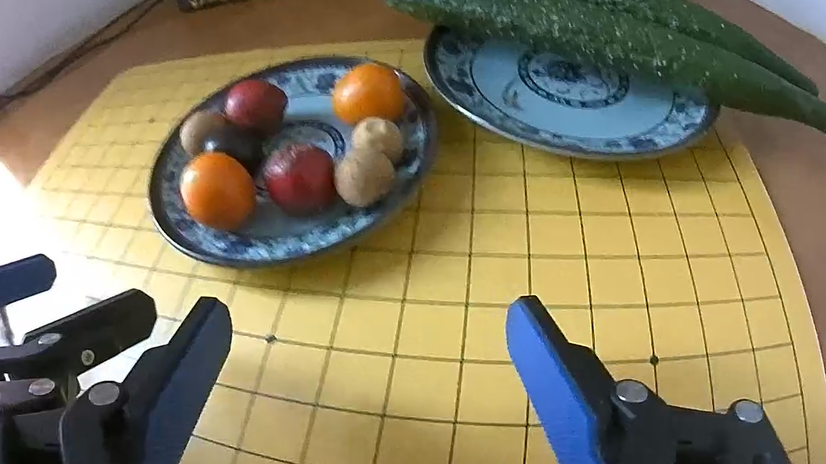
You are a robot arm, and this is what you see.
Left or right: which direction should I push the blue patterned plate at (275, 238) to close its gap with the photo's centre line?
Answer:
right
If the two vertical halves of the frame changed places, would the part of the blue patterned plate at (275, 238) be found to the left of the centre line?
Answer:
no
